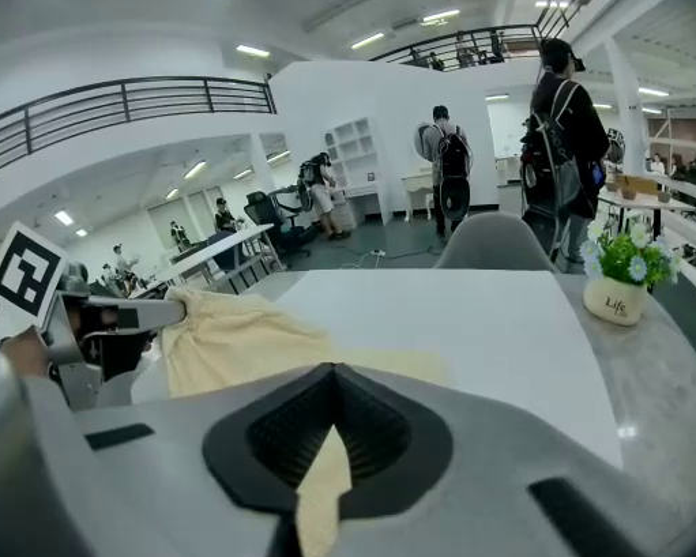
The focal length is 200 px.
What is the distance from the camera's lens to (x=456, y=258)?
2.278 ft

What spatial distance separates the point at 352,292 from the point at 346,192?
3441 millimetres

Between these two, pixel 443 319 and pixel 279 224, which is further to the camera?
pixel 279 224

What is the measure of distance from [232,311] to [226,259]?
2089 millimetres

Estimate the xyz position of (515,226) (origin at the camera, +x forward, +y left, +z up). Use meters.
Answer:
(0.586, -0.573, 0.164)

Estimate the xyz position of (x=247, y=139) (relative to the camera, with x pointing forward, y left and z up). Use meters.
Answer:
(3.386, 2.048, 2.841)

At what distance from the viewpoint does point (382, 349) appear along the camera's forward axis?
14.16 inches

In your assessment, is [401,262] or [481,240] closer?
[481,240]

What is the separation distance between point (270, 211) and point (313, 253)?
3.130 feet

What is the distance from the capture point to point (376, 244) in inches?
111.43

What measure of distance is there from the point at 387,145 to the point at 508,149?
3146 mm

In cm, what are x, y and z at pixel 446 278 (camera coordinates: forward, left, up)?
(49.2, -24.5, -0.2)

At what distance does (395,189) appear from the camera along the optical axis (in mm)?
3526

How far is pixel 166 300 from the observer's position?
176 millimetres

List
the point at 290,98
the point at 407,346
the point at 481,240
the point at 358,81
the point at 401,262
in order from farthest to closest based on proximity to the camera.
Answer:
the point at 290,98
the point at 358,81
the point at 401,262
the point at 481,240
the point at 407,346

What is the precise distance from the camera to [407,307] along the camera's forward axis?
0.441 metres

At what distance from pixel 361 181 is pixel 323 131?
1.281 meters

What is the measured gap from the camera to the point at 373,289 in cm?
53.5

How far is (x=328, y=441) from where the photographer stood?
8.85 inches

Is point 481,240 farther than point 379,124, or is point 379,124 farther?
point 379,124

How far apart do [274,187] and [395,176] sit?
8.027ft

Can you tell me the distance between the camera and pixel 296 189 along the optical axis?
341.7 centimetres

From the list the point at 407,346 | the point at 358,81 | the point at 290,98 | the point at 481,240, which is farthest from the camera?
the point at 290,98
